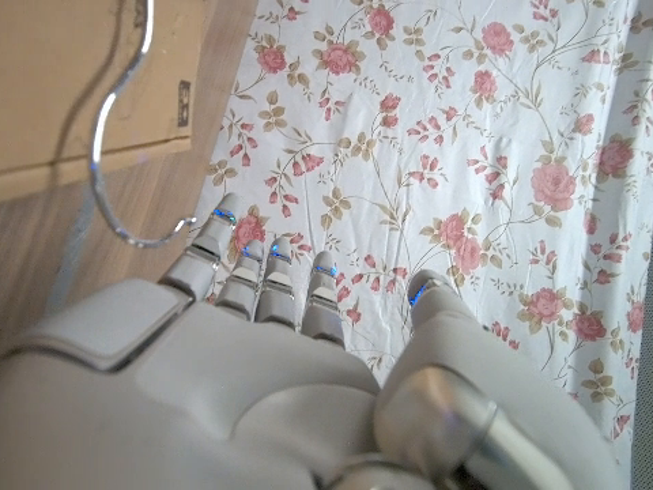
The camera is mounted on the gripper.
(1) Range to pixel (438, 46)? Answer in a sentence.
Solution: The z-distance from the camera to pixel (438, 46) is 59.7 centimetres.
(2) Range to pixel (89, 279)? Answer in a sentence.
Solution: The z-distance from the camera to pixel (89, 279) is 21.1 centimetres.
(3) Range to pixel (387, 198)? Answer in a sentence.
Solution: The z-distance from the camera to pixel (387, 198) is 54.6 centimetres.
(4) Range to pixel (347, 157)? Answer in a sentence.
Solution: The z-distance from the camera to pixel (347, 157) is 53.8 centimetres.
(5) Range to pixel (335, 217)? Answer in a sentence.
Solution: The z-distance from the camera to pixel (335, 217) is 52.2 centimetres.
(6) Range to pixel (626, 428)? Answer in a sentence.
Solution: The z-distance from the camera to pixel (626, 428) is 60.7 centimetres.
